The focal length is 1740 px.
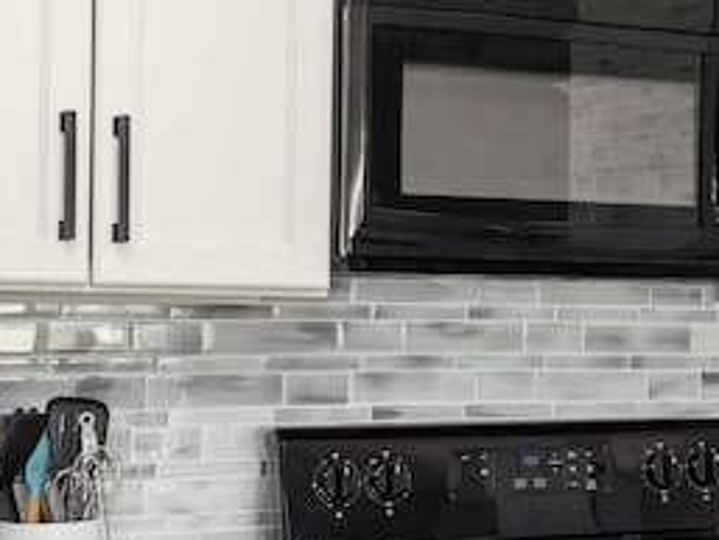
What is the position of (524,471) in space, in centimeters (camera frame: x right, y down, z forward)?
(23, 29, 246)

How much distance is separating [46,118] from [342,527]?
0.67 metres

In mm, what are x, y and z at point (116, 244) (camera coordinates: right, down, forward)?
(-284, -29, 2096)

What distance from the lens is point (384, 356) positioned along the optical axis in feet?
8.29

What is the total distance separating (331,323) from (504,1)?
55 centimetres

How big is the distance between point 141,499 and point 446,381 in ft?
1.55

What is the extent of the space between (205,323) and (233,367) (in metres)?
0.07

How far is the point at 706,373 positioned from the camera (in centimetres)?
271

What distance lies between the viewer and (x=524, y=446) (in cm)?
247

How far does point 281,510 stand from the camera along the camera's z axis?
234cm

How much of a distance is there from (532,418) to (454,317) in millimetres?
199

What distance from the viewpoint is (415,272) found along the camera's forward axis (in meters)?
2.22

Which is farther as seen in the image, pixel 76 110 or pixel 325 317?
pixel 325 317

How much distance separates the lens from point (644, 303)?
2.68 meters

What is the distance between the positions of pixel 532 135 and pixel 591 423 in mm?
507

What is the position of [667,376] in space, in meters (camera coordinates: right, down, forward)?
(0.48, 0.17, 2.69)

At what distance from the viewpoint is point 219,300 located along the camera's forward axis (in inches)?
91.6

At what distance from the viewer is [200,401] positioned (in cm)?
244

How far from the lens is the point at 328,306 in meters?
2.50
